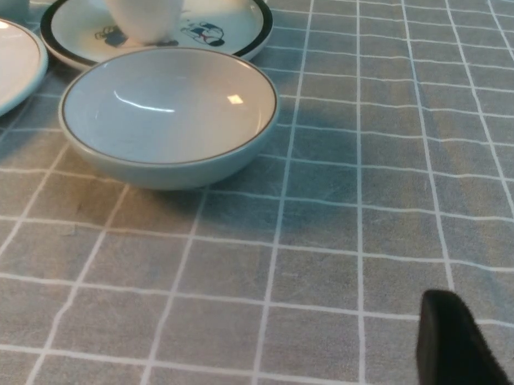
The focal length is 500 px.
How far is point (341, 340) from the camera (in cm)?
24.5
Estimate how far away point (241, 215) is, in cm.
30.0
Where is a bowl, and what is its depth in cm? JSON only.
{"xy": [170, 110], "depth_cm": 35.3}
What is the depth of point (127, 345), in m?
0.236
